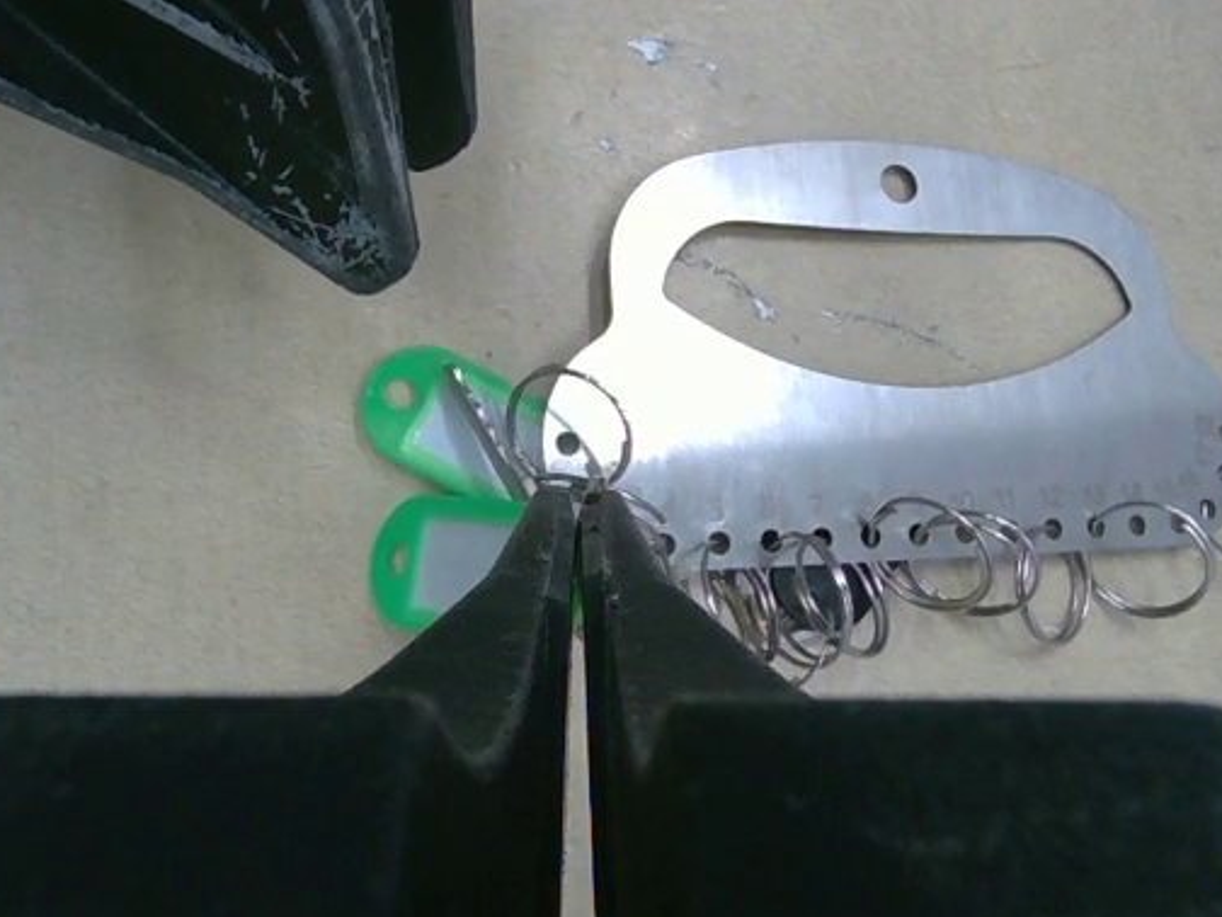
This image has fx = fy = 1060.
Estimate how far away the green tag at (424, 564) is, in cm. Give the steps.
Physical size ≈ 2.4 cm
Edge pixels: (390, 617), (469, 498)
Size in pixels = sqrt((469 - 390)^2 + (617 - 498)^2) = 143 px
Depth = focal length * physical size / size in pixels = 1060 * 2.4 / 143 = 17.8 cm
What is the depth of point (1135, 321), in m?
0.220
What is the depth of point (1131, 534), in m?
0.212
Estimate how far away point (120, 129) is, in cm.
12.8
